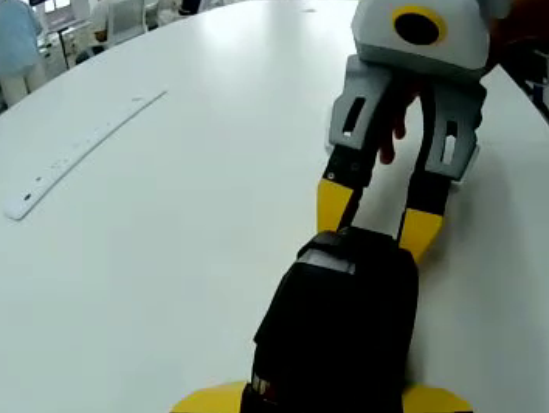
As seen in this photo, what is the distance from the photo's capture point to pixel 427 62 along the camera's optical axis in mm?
144

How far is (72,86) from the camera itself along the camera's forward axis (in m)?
0.729

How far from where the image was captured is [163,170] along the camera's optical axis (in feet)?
1.025

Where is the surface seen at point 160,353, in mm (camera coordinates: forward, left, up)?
(171, 70, -83)

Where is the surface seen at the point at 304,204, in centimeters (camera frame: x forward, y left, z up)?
(24.6, -2.3, 0.2)

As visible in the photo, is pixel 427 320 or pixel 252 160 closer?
pixel 427 320

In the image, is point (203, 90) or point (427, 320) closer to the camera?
point (427, 320)

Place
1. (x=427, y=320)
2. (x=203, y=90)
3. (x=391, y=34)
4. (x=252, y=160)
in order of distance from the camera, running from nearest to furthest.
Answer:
(x=391, y=34) → (x=427, y=320) → (x=252, y=160) → (x=203, y=90)

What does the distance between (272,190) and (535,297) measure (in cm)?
21.1

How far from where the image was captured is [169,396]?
15.1cm

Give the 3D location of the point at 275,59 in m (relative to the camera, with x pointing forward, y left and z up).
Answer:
(0.543, 0.007, 0.259)

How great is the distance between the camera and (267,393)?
0.301 ft

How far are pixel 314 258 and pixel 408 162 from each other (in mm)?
213

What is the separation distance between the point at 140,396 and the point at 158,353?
29mm

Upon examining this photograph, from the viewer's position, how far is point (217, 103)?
1.369ft

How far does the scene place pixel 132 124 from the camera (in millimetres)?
417

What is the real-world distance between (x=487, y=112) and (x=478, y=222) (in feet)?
0.717

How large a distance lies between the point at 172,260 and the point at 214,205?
5.8 centimetres

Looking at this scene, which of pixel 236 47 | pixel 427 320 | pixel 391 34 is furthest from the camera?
pixel 236 47

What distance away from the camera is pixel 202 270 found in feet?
0.697

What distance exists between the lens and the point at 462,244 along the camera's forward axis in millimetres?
196

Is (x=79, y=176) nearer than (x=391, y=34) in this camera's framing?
No

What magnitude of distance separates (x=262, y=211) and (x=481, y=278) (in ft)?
0.530
